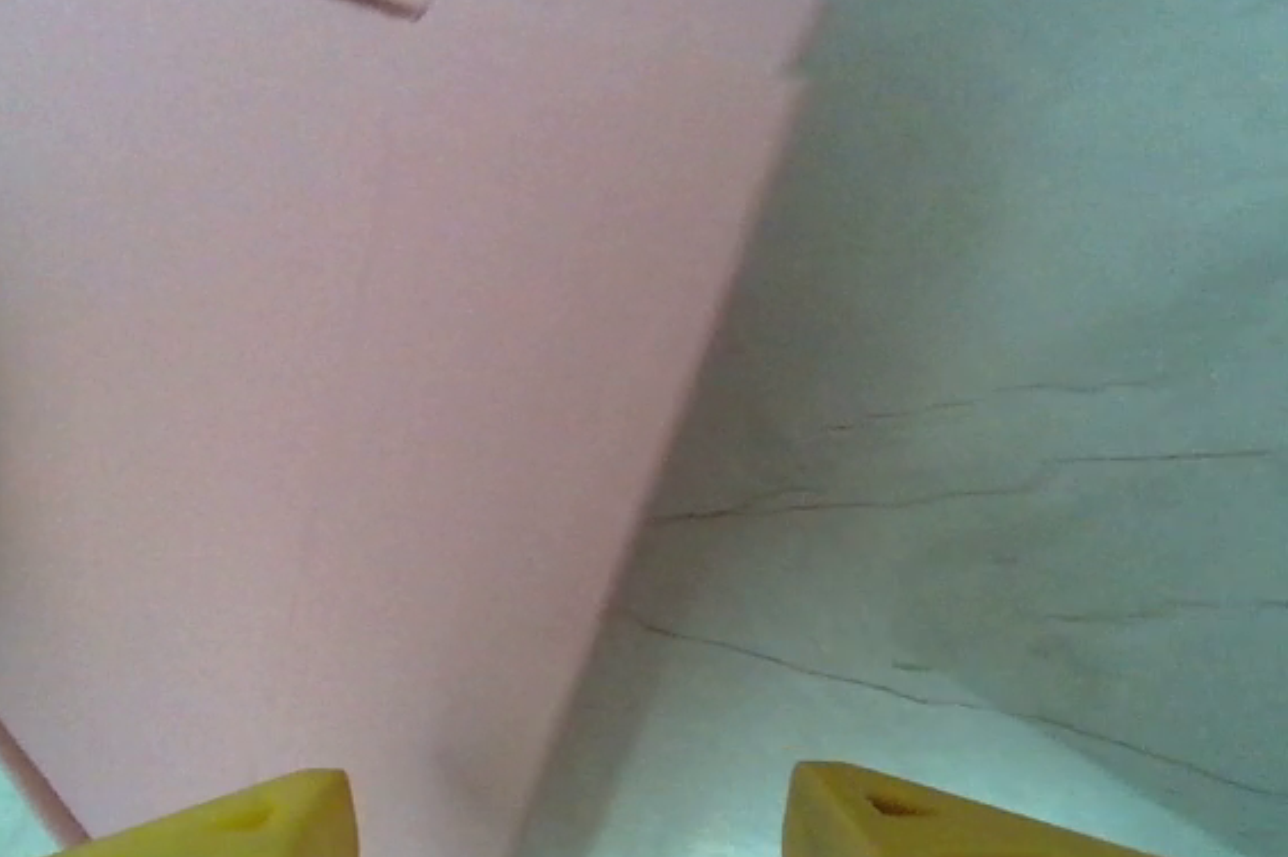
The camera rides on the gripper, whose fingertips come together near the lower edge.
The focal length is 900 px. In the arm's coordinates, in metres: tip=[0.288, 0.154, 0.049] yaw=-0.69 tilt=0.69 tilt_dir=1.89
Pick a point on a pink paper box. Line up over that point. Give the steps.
Pink paper box: pixel (343, 292)
Spot straight below the gripper: (728, 703)
Error right in the image ~ -0.025 m
Error up in the image ~ 0.055 m
Image right, in the arm's axes = (cos(yaw), sin(yaw)) = (cos(-0.69), sin(-0.69)) = (0.771, -0.637)
Image up, in the arm's axes = (-sin(yaw), cos(yaw)) = (0.637, 0.771)
Move = error right * image right + error up * image up = -0.025 * (0.771, -0.637) + 0.055 * (0.637, 0.771) = (0.016, 0.058) m
Goal = tip + move = (0.288, 0.154) + (0.016, 0.058) = (0.304, 0.212) m
Distance to move = sqrt(0.016**2 + 0.058**2) = 0.060 m
Lined up to begin with (within 0.02 m)? 0.060 >= 0.02, so no
